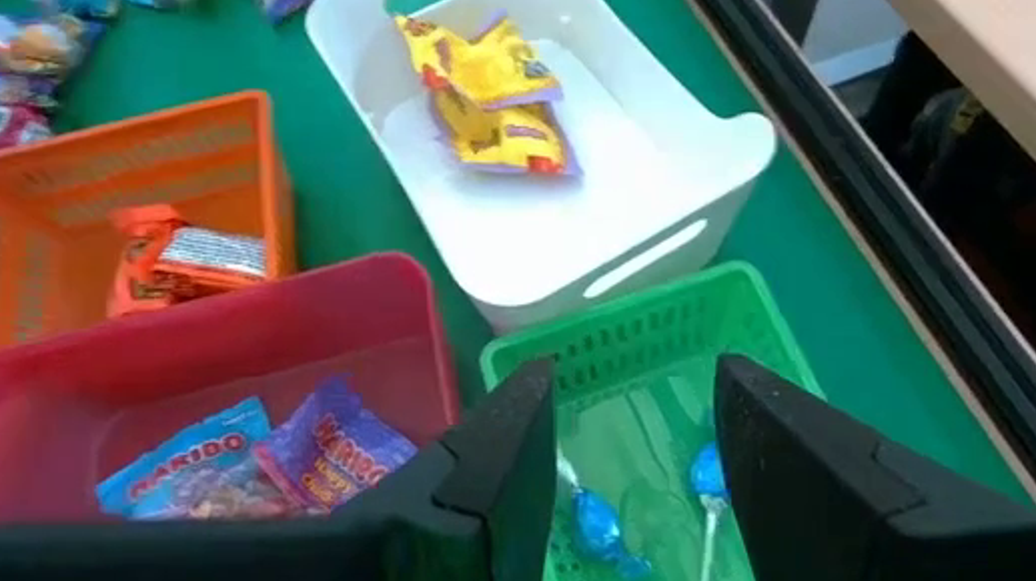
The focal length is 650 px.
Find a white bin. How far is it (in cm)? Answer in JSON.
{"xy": [556, 241], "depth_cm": 32.7}
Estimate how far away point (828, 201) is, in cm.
33.1
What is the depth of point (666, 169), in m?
0.326
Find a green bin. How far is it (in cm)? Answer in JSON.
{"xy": [636, 349], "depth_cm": 27.8}
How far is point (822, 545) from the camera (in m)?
0.069
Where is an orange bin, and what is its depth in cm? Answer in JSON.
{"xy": [25, 239], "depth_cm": 32.4}
